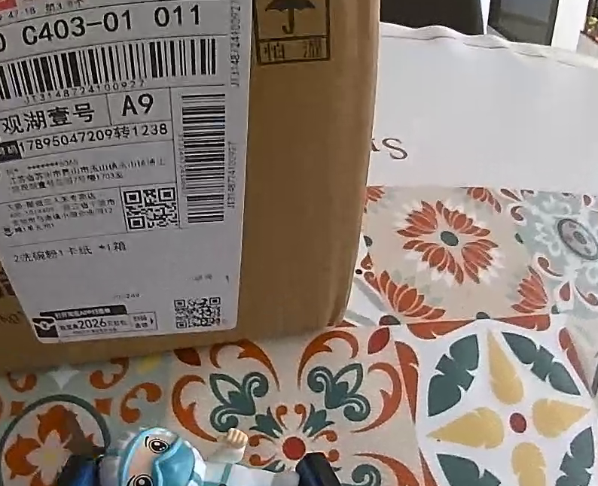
Find the real distance, not the image one, between the spot at column 575, row 452 and the spot at column 267, row 110.
~17 cm
Work out how far the spot at column 267, row 110 is from the camera's viewpoint.
11 cm.
What's the distance from my viewpoint to the spot at column 100, row 444?
That's 15 cm.
What's the spatial distance between the spot at column 501, row 367 and the spot at column 229, row 84?
About 15 cm apart.
In terms of distance to the camera, which is greater: the spot at column 324, row 107 or the spot at column 575, row 452?
Probably the spot at column 575, row 452.
closest to cam between the spot at column 236, row 366 and the spot at column 229, row 84?
The spot at column 229, row 84 is in front.
Can you tell how far the spot at column 501, row 367 is from the camera?
About 18 cm from the camera.
how far apart the spot at column 324, row 107 and the spot at column 236, row 366
Roughly 11 cm.
